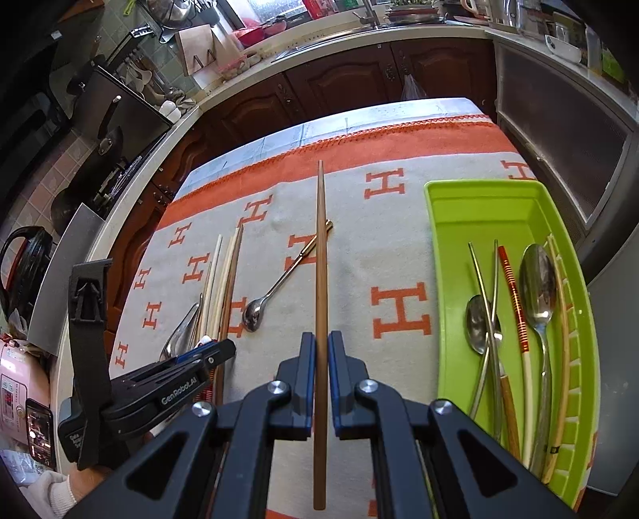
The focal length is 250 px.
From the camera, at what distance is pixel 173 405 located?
11.2 cm

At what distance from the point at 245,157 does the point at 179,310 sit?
12.78 inches

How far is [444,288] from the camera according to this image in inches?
6.98

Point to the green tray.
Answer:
(443, 256)

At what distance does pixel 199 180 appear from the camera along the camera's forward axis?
0.474 metres

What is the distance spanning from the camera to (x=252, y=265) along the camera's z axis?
0.270m

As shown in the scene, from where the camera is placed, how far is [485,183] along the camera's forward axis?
15.9 centimetres

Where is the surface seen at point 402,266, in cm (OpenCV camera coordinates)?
(7.1, -0.8, 20.4)

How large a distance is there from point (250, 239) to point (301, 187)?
94mm

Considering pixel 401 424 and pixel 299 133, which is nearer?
pixel 401 424

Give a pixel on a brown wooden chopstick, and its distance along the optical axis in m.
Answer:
(320,280), 0.143 m

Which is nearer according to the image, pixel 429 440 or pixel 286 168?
pixel 429 440

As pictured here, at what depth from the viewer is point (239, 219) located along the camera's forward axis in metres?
0.324

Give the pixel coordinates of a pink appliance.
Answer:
(16,383)

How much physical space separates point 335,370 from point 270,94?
35.52 inches

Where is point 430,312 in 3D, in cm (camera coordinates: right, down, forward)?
(8.6, 2.9, 17.6)

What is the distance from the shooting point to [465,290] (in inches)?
6.69

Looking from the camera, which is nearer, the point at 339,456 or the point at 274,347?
the point at 339,456

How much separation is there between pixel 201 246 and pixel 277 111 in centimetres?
68.3

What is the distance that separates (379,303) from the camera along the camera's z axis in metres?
0.196
